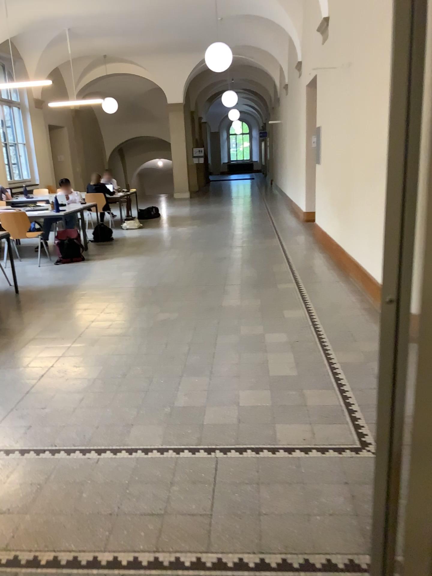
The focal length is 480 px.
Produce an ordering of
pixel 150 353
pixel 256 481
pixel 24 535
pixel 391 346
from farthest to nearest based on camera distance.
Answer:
pixel 150 353, pixel 256 481, pixel 24 535, pixel 391 346

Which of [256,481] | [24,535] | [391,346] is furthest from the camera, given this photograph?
[256,481]

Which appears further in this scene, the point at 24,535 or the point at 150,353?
the point at 150,353

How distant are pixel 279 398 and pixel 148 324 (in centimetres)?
175

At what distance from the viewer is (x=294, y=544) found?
185cm

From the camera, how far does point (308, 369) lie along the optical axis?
3.35 metres

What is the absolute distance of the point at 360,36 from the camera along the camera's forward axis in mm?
4727

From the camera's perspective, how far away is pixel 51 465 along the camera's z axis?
2391 mm

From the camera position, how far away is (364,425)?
8.52 feet

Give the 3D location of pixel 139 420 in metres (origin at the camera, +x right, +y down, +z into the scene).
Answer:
(-0.44, 0.80, 2.77)

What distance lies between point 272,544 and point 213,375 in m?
1.52

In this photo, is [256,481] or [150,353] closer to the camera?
[256,481]

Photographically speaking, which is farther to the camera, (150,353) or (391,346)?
(150,353)

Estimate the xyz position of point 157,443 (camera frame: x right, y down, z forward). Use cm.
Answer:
(-31, 86, 254)

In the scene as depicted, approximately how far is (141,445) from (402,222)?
193cm

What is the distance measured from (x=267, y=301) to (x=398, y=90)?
3818mm

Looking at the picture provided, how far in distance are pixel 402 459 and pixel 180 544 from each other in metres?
1.10

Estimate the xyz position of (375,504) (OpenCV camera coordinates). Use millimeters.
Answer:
(435, 602, 1298)

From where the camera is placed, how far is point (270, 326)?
13.7ft

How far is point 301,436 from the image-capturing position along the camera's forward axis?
2.55 metres

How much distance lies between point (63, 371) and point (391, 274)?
2847mm

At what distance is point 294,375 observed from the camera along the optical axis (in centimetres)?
326

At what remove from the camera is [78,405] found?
9.77ft
